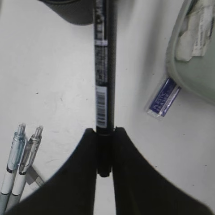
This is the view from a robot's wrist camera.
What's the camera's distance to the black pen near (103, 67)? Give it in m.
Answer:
0.094 m
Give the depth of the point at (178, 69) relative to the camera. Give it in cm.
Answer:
25.4 cm
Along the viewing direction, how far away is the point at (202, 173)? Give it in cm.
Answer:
28.2 cm
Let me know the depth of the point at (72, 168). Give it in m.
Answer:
0.080 m
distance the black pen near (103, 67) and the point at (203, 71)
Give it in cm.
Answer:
19.6 cm
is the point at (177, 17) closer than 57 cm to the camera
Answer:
yes
